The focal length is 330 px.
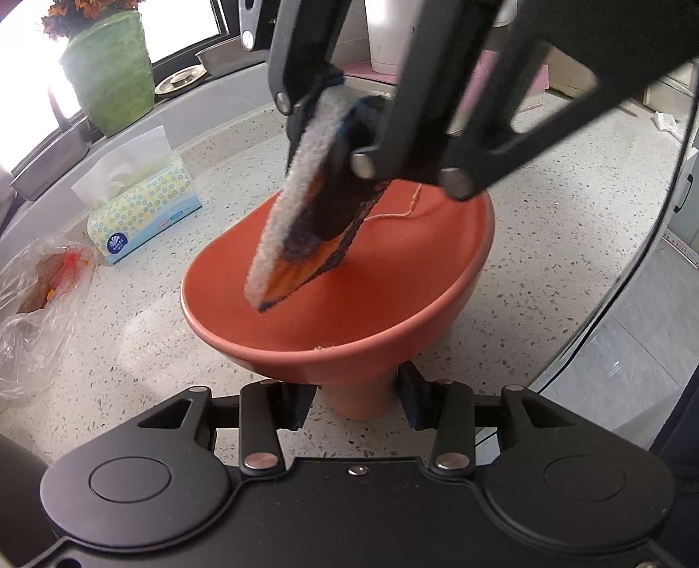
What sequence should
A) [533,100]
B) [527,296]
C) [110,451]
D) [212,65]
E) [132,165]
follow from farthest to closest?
1. [533,100]
2. [212,65]
3. [132,165]
4. [527,296]
5. [110,451]

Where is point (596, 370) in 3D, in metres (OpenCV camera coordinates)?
(0.821, 0.290, 0.880)

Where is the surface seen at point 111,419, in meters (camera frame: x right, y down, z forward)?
(-0.185, 0.099, 0.175)

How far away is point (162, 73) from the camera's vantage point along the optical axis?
0.386m

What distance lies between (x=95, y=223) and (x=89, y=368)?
156 millimetres

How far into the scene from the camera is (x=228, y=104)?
1.178 ft

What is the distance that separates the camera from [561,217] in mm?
238

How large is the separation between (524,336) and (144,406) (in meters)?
0.257

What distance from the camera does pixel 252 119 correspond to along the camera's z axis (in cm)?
38.0

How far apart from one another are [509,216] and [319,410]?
0.682 ft

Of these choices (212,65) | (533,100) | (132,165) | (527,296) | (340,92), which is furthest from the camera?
(533,100)

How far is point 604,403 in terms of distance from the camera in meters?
0.810

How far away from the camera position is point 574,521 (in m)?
0.036

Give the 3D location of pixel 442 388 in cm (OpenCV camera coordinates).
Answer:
(2.7, 3.3, 10.0)

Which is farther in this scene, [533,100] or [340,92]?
[533,100]

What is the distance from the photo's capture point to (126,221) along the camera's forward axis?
276 mm

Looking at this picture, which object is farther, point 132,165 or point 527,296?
point 132,165

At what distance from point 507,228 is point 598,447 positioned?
212 mm

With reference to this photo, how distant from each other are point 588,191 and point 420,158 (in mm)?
288

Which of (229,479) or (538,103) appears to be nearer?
(229,479)

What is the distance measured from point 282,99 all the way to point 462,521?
11.9cm

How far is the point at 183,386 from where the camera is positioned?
0.189 m

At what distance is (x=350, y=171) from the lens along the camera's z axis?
0.308ft
